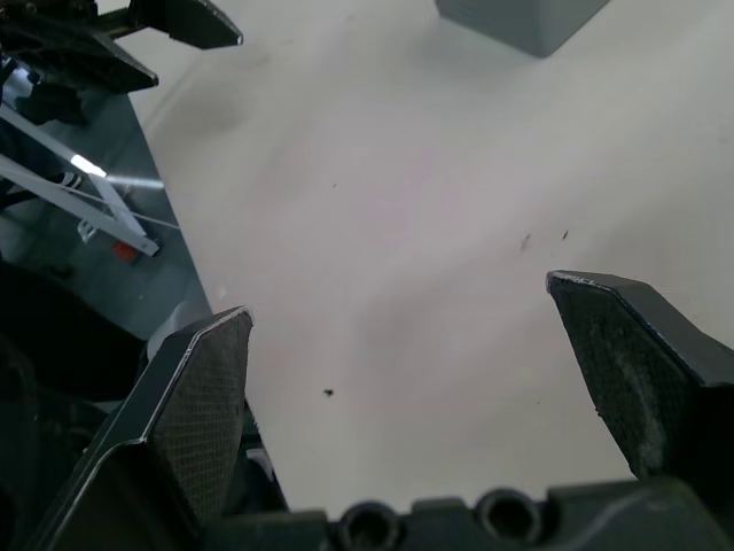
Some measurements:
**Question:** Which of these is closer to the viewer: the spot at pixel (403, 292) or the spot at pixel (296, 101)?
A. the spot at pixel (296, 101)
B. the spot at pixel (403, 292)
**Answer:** B. the spot at pixel (403, 292)

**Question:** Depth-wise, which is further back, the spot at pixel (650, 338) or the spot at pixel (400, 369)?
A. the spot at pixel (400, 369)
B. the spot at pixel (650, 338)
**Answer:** A. the spot at pixel (400, 369)

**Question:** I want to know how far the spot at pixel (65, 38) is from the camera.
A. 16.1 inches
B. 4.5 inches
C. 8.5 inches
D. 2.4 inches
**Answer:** C. 8.5 inches

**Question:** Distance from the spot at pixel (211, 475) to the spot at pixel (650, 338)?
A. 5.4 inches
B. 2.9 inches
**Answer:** B. 2.9 inches

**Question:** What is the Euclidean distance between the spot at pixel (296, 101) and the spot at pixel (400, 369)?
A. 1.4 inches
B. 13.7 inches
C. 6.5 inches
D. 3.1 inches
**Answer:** C. 6.5 inches

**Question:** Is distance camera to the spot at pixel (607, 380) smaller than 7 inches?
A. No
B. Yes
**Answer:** B. Yes

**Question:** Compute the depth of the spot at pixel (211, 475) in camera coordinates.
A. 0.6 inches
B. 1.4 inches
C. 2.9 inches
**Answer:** C. 2.9 inches

